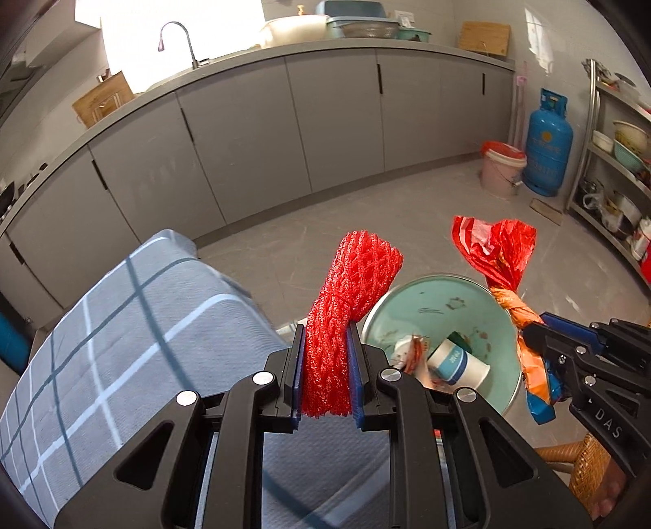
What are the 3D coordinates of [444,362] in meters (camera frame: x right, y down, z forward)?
(0.172, 0.135, 0.308)

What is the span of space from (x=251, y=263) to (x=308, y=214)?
1.196 ft

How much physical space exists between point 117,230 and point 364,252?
1.195 meters

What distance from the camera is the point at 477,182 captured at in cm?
120.7

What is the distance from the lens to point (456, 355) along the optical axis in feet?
0.999

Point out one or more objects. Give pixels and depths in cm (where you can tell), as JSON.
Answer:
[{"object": "blue gas cylinder", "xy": [547, 147]}, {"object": "grey checked cloth", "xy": [121, 333], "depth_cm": 21.3}, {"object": "curved faucet", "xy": [194, 60]}, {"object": "metal shelf rack", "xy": [610, 162]}, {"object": "pink bucket", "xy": [502, 169], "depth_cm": 96.0}]

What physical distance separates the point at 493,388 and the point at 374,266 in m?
0.297

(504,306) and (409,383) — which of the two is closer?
(409,383)

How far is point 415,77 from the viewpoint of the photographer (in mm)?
899

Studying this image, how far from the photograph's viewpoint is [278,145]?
94.4 centimetres

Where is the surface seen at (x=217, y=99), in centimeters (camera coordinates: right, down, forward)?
(-39.0, -61.9, 71.9)

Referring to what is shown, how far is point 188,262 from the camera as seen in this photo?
0.950 feet

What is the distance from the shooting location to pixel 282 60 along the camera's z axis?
70.2cm

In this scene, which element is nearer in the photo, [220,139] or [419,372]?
[419,372]

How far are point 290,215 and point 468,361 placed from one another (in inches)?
40.91

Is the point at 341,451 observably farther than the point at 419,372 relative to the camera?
No

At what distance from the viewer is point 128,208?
0.817 meters

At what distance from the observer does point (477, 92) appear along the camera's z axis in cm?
103.4
